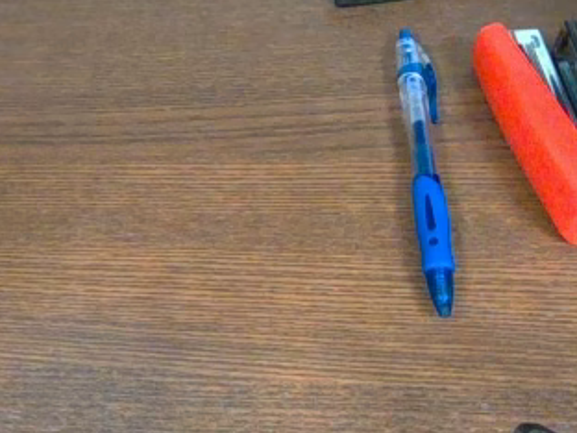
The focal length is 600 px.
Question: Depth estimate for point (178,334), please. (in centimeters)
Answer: 21.7 centimeters

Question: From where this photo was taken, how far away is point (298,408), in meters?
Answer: 0.200 meters

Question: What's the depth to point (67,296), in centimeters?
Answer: 22.8 centimeters

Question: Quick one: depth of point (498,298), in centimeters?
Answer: 22.0 centimeters

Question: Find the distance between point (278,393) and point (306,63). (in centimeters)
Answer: 16.1 centimeters

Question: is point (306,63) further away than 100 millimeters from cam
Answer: Yes

